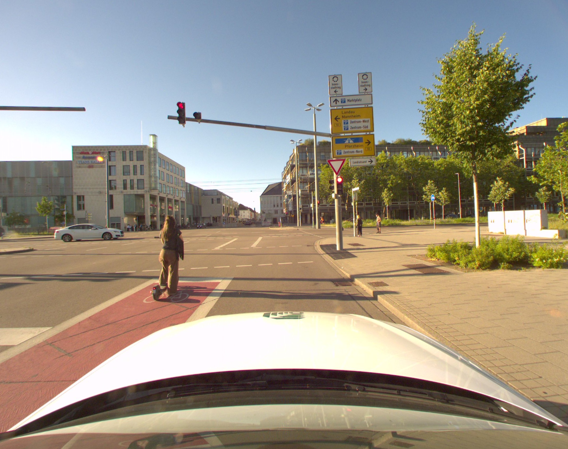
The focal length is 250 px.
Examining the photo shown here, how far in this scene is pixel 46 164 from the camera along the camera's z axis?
5870cm

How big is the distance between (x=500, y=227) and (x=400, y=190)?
4491 centimetres

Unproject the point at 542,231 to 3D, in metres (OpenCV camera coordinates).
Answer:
(13.64, 0.39, 13.41)

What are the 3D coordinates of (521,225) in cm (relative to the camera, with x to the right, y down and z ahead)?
(1356, 5, 1444)

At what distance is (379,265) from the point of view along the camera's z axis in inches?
289

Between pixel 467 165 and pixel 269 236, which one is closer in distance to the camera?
pixel 467 165

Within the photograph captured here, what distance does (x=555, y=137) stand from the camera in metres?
18.0

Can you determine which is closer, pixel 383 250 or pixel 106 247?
pixel 383 250

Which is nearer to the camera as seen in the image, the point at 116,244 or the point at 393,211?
the point at 116,244

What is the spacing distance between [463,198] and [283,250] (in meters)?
77.5

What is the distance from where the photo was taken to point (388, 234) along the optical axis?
19021mm

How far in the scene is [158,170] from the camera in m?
67.4

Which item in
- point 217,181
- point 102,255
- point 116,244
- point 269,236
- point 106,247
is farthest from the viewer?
point 217,181

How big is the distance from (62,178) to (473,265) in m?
79.4

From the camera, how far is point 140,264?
28.2ft

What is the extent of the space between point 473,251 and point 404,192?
57427 millimetres

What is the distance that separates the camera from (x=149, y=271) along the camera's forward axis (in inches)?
294

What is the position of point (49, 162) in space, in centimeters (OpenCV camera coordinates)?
(-5656, -1483, 5881)

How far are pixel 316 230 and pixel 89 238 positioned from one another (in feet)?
67.9

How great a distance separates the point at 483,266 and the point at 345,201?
6910cm

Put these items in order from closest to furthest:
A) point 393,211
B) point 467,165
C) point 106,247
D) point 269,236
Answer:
point 467,165
point 106,247
point 269,236
point 393,211

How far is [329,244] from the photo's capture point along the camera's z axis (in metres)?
13.5

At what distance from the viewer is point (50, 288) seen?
5646mm
